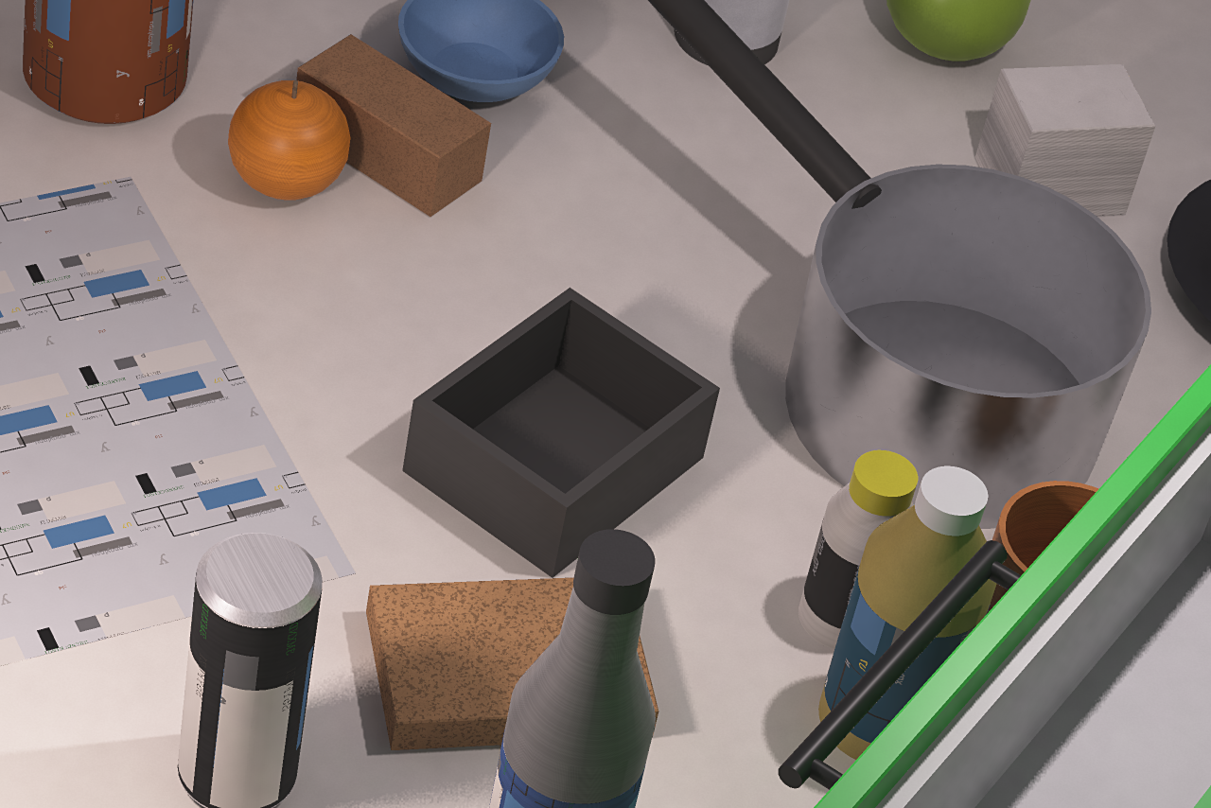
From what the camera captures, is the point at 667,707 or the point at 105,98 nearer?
the point at 667,707

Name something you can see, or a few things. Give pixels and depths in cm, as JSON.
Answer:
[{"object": "tray", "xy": [559, 430], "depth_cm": 170.2}, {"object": "box", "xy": [1069, 132], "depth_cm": 183.7}]

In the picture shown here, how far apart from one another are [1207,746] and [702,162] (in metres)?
0.566

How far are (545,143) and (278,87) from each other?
6.51 inches

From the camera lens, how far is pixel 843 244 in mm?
1747

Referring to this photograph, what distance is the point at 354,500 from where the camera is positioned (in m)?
1.651

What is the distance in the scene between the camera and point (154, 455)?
5.422 feet

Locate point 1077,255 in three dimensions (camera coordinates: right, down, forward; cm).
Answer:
(24.3, -7.6, 175.6)

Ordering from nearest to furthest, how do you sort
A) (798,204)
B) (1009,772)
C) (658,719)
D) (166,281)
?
1. (1009,772)
2. (658,719)
3. (166,281)
4. (798,204)

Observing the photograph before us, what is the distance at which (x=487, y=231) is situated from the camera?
1.805m

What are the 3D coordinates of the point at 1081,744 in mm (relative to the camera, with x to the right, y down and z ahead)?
(197, 140, 1409)

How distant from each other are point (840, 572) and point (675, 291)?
0.252 metres

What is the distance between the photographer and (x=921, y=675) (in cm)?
153.4

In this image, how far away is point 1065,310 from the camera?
1.777m

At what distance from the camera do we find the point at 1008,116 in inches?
73.21

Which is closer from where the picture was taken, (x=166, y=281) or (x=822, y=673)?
(x=822, y=673)

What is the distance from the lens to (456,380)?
1650 millimetres

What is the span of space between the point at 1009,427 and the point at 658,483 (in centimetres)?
17.4
